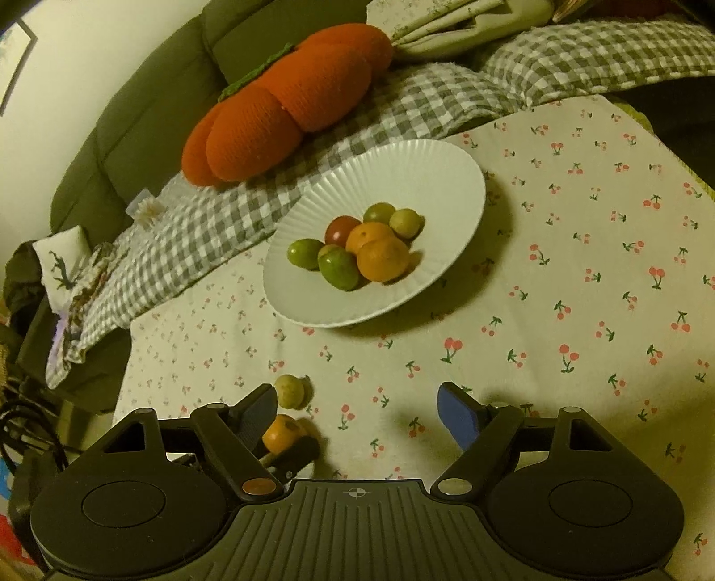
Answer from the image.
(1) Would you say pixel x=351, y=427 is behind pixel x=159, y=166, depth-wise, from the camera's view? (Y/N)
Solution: N
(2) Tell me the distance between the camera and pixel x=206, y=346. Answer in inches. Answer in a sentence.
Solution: The distance between the lens and pixel x=206, y=346 is 14.5 inches.
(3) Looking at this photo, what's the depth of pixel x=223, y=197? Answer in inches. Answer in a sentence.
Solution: From the viewpoint of this photo, pixel x=223, y=197 is 17.3 inches away.
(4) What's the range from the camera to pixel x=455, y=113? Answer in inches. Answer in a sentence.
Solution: In this image, the depth of pixel x=455, y=113 is roughly 11.9 inches.
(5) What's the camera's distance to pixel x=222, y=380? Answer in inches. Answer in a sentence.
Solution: The distance from the camera to pixel x=222, y=380 comes out to 12.6 inches.
